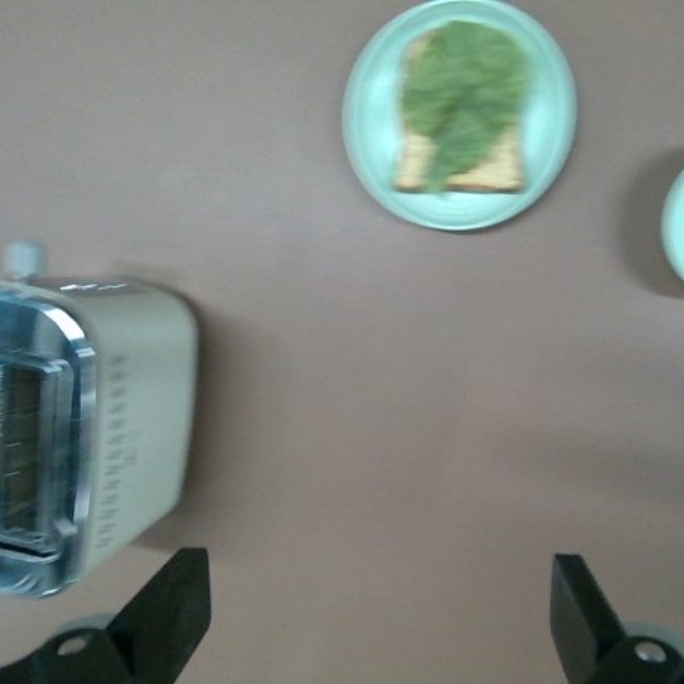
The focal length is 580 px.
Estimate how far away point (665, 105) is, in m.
0.517
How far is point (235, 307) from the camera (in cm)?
59.0
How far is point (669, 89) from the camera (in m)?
0.515
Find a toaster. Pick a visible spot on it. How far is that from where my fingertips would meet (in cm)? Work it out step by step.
Where the fingertips would meet: pixel (381, 584), depth ≈ 16.4 cm
Toaster: pixel (81, 365), depth ≈ 42.8 cm
Forward = object depth - fingertip depth = 42.8 - 16.4 = 26.4 cm
Right of the fingertips ≈ -24.0 cm
Down from the fingertips ≈ -6.2 cm
Straight-line distance = sqrt(forward^2 + right^2 + down^2) = sqrt(26.4^2 + (-24.0)^2 + (-6.2)^2) = 36.2 cm
